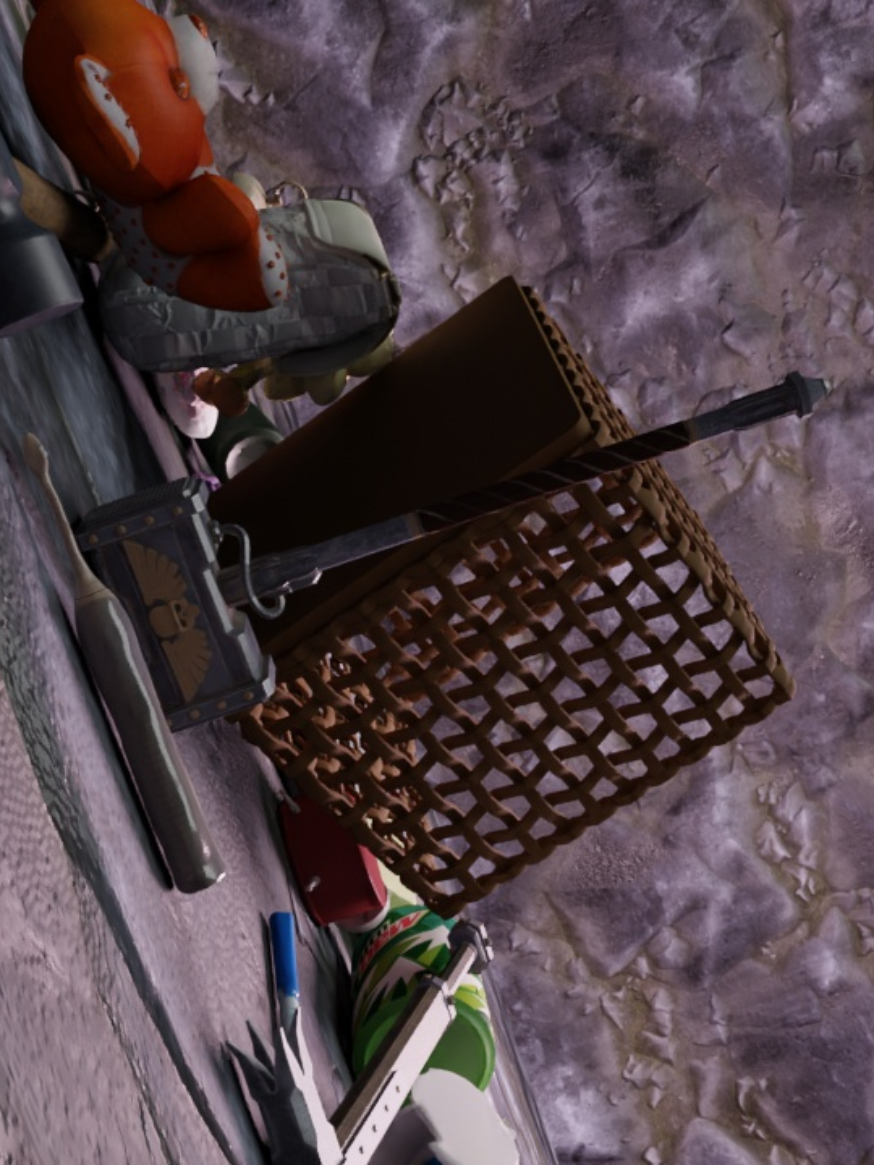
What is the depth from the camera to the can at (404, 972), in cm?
91.6
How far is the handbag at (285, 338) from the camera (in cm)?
88.5
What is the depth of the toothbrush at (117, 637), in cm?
56.3
